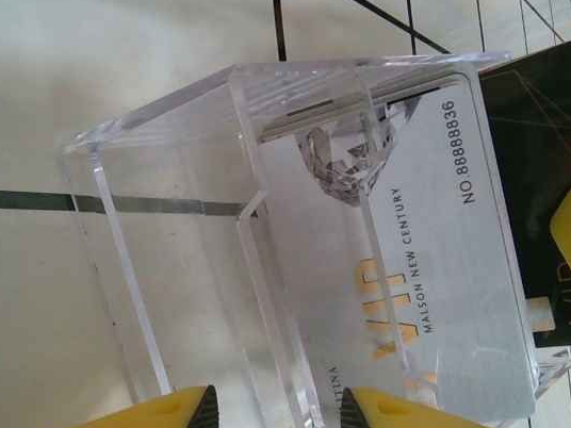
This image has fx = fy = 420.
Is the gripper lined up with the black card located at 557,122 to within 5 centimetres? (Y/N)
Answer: N
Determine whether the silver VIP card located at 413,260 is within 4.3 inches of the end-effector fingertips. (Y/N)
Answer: Y
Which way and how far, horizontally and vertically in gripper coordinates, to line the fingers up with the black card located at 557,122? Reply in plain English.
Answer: The in-plane displacement from the gripper axis to the black card located at 557,122 amounts to 7.8 centimetres right and 5.3 centimetres up.
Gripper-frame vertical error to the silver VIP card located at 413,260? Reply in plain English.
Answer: The up/down move of the end effector in its own frame that lines it up with the silver VIP card located at 413,260 is 2.2 centimetres up.
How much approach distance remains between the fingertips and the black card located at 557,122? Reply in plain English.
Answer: For the fingertips to be even with the black card located at 557,122, the arm must advance 5.2 centimetres.
